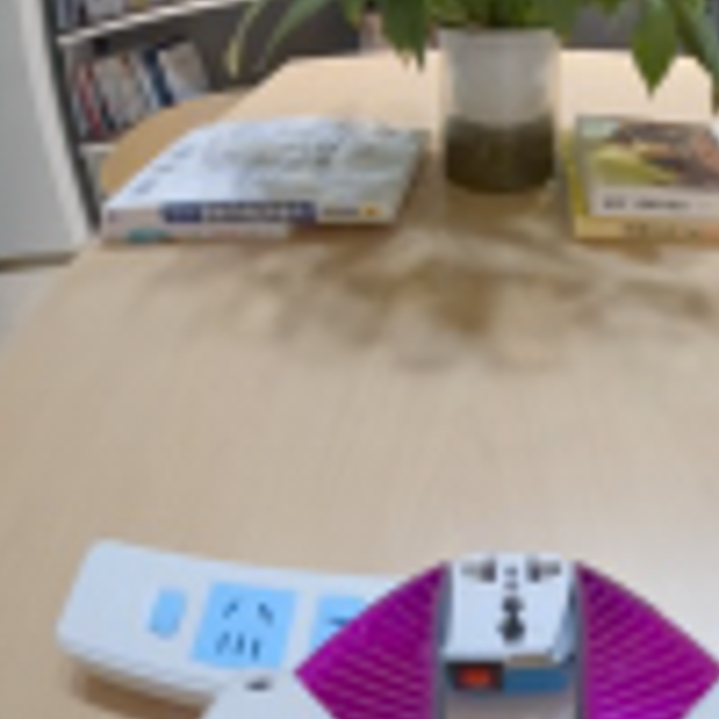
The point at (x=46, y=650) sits 23 centimetres from the camera.
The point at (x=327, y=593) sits 20 centimetres from the camera.
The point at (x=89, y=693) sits 21 centimetres from the camera.
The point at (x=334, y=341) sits 36 centimetres from the camera.
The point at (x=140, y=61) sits 190 centimetres from the camera.
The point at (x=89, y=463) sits 31 centimetres from the camera.
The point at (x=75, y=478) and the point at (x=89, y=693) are 12 centimetres apart.
